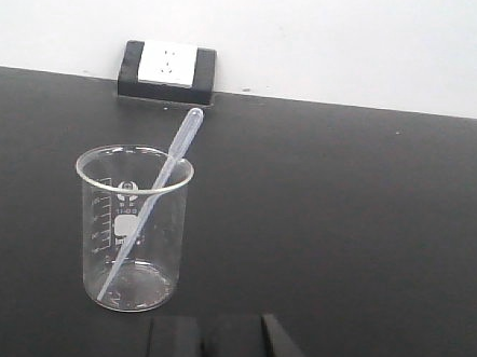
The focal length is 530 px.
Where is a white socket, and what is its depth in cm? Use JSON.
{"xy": [168, 68], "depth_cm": 83.4}
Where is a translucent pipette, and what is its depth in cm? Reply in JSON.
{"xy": [181, 138], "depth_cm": 37.7}
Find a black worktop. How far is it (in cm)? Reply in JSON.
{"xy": [379, 243], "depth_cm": 48.9}
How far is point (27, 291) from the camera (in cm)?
37.6
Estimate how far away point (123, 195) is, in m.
0.321
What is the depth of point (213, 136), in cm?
70.4
